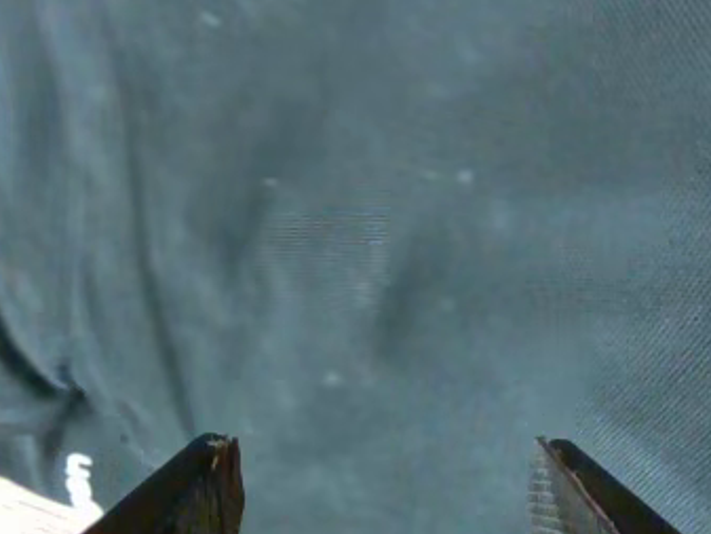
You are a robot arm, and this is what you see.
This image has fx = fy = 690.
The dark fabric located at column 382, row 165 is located nine centimetres from the end effector's fingertips.
